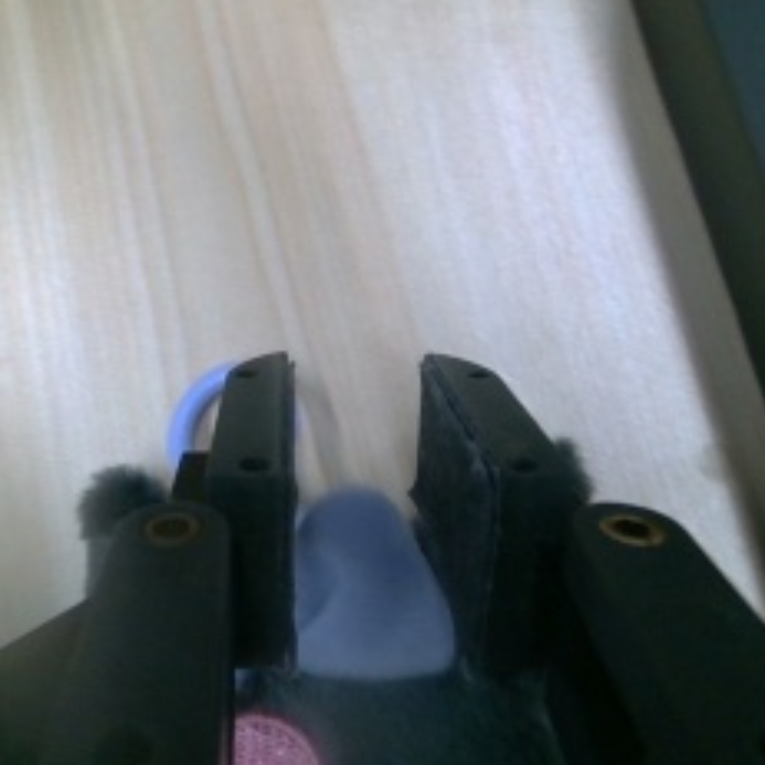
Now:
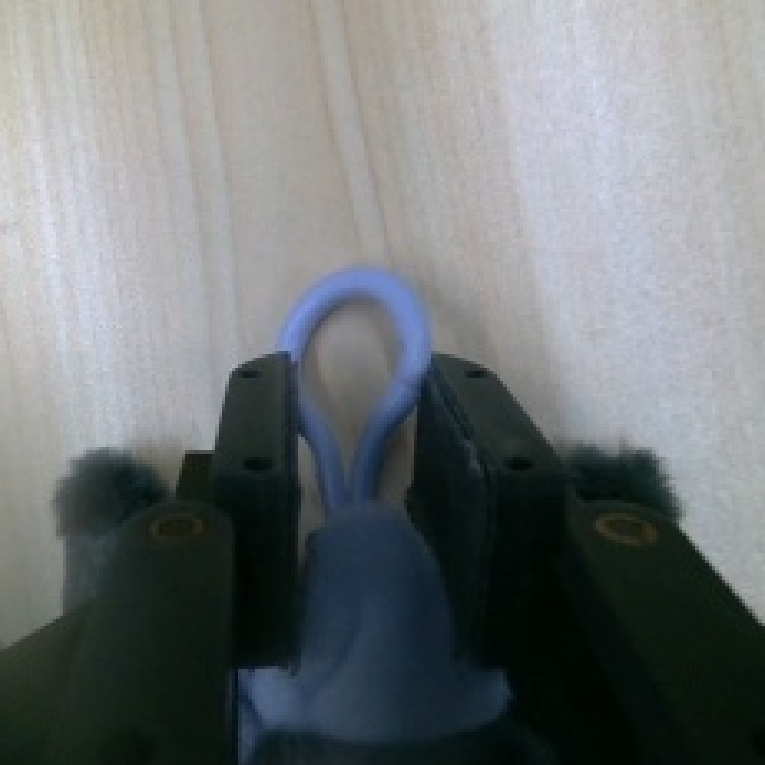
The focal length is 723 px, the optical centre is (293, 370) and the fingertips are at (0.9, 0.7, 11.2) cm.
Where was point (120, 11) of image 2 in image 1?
[90, 186]
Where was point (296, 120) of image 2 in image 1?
[232, 262]
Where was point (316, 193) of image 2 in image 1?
[251, 318]
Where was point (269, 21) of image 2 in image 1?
[208, 188]
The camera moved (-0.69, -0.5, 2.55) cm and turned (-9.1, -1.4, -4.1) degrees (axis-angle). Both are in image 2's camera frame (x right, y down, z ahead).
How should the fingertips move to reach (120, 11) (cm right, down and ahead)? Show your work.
In image 1: (90, 186)
Lens distortion: small
Corrected for the turn = (90, 186) rotated by (9.1, 1.4, 4.1) degrees = (117, 45)
Parallax in y = 45 - 11 = 34 px
Pixels from centre = 45 - 370 = -325 px
Depth = (focal length × move down - pixels from centre × move ahead) / parallax = (723 × (-0.5) - (-325) × 2.55) / 34 = (-361.5 - (-828.75)) / 34 = 467.25 / 34 = 13.7 cm
Right of the camera = (x - centre x) × depth / focal length = (120 - 293) × 13.7 / 723 = -3.3 cm
Down from the camera = (y - centre y) × depth / focal length = (11 - 370) × 13.7 / 723 = -6.8 cm
Offset = (right, down, depth) - fingertips = (-3.3, -6.8, 13.7) - (0.9, 0.7, 11.2) = (-4.2, -7.5, 2.5) cm
Between the fingers? no
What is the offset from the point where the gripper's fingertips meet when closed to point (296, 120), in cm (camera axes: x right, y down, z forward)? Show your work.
In image 1: (232, 262)
Lens distortion: small
Corrected for the turn = (232, 262) rotated by (9.1, 1.4, 4.1) degrees = (260, 137)
Parallax in x = 260 - 296 = -36 px
Pixels from centre = 260 - 293 = -33 px
Depth = (focal length × move right - pixels from centre × move ahead) / parallax = (723 × (-0.69) - (-33) × 2.55) / (-36) = (-498.87 - (-84.15)) / (-36) = -414.72 / (-36) = 11.5 cm
Right of the camera = (x - centre x) × depth / focal length = (296 - 293) × 11.5 / 723 = 0.0 cm
Down from the camera = (y - centre y) × depth / focal length = (120 - 370) × 11.5 / 723 = -4.0 cm
Offset = (right, down, depth) - fingertips = (0.0, -4.0, 11.5) - (0.9, 0.7, 11.2) = (-0.9, -4.7, 0.3) cm
Between the fingers? no
